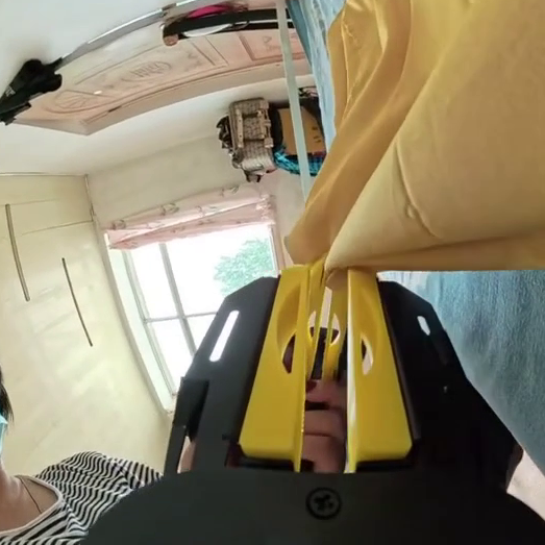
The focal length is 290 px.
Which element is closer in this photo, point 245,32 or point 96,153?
point 245,32

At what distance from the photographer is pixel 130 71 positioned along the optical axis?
1727 millimetres

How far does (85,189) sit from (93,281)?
4.551ft

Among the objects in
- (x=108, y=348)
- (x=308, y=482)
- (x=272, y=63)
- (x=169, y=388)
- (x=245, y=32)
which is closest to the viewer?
(x=308, y=482)

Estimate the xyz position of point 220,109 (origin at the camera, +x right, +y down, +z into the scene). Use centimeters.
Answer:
(-60.1, -169.3, 284.2)

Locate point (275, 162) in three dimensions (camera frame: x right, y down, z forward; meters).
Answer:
(0.006, -1.172, 3.022)

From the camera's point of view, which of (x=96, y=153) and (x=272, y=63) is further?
(x=96, y=153)

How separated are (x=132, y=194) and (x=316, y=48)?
12.459ft

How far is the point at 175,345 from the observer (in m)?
5.110

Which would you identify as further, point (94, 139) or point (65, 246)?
point (65, 246)

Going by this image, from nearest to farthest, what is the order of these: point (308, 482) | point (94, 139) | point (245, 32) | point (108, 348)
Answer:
point (308, 482) → point (245, 32) → point (94, 139) → point (108, 348)

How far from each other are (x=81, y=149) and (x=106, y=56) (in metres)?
1.944

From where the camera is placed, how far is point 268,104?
263.2cm

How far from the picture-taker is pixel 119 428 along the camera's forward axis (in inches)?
155.94

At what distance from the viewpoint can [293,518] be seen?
42mm

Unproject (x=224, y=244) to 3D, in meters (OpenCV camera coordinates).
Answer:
(-0.706, -0.408, 4.278)

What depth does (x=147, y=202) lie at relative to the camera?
13.153 ft

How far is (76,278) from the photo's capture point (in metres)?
3.744

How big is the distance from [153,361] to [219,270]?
2294 mm

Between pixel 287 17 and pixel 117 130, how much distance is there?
95.34 inches

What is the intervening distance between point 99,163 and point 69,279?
1614 mm

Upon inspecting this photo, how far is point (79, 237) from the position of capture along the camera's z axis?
386.8 cm

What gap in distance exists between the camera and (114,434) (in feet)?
12.456
